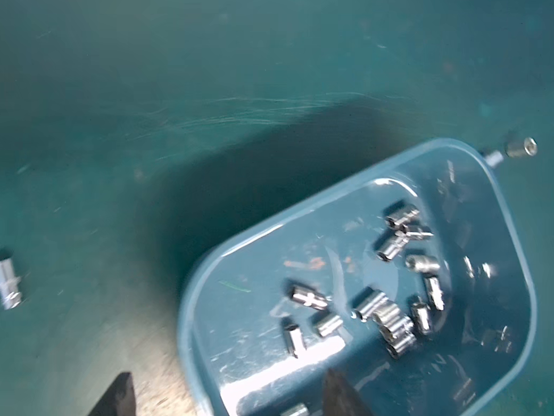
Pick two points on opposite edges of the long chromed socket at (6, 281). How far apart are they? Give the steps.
Actual size ≈ 2.6 cm
Opposite edges: (0, 261), (15, 306)
Size in the image = √((15 - 0)² + (306 - 261)²) = 47 px
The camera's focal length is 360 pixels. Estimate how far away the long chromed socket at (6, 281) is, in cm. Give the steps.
Depth = focal length × actual size / size in the image = 360 × 2.6 / 47 = 19.9 cm
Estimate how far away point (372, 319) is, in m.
0.28
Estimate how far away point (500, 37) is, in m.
0.35
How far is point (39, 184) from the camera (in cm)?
22.2
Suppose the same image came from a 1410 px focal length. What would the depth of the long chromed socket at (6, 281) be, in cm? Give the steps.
Depth = focal length × actual size / size in the image = 1410 × 2.6 / 47 = 78.0 cm
